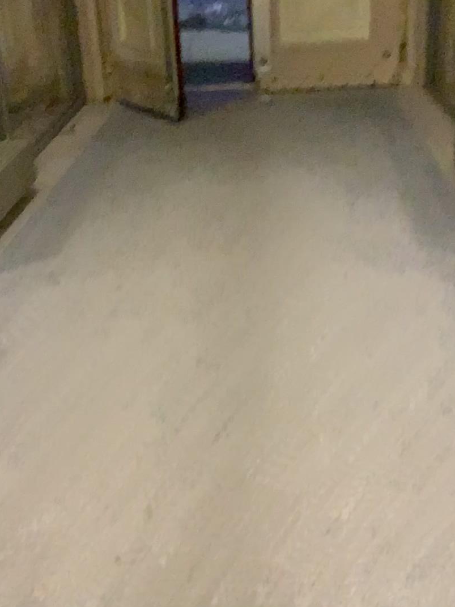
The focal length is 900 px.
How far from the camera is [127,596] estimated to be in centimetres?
199

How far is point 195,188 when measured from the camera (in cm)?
446

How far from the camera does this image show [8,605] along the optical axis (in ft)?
6.51

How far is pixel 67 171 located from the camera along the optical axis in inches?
190

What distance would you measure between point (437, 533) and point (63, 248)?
2220mm

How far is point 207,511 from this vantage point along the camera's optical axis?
2240mm

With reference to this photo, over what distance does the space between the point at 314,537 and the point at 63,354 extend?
120cm

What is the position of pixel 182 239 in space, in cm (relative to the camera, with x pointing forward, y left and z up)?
(385, 19, 27)

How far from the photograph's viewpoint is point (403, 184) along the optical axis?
14.3 ft

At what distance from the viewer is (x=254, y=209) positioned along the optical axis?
163 inches

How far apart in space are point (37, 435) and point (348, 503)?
91 centimetres

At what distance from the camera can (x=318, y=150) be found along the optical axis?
4.92m

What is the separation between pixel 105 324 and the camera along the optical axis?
10.4 ft

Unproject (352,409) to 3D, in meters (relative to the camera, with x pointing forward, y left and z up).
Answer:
(2.62, -0.36, -0.30)

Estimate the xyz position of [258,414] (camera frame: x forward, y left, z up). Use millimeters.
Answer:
(2623, -90, -317)
